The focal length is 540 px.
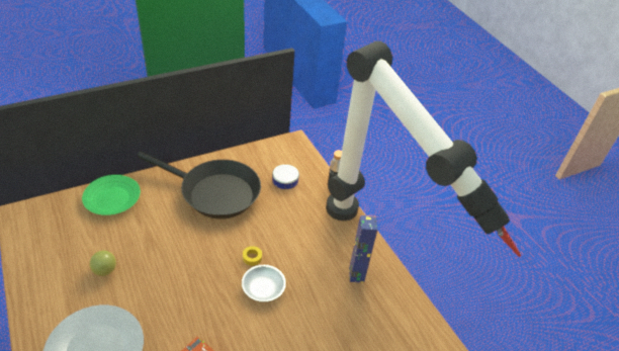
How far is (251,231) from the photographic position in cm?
154.5

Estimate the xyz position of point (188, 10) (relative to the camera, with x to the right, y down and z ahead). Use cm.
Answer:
(-59.6, -81.0, 263.7)

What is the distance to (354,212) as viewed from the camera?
1592 millimetres

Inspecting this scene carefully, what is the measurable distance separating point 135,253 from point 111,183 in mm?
288

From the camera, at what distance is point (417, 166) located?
9.486 ft

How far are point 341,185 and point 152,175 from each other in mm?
611

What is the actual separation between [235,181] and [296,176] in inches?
7.69

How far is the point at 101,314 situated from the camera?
129.4 cm

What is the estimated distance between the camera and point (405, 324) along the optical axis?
4.466 ft

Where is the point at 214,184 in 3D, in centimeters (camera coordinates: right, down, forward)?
(-29.6, 2.9, 166.7)

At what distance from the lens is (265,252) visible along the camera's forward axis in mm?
1492

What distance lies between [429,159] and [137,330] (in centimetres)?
79.2

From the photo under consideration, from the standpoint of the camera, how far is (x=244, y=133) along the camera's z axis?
1944mm

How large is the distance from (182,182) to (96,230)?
11.06 inches

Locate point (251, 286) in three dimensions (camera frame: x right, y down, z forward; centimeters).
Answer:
(-15.3, 29.3, 139.8)

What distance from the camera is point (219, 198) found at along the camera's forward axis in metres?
1.624

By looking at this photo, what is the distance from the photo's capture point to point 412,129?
1.199 metres
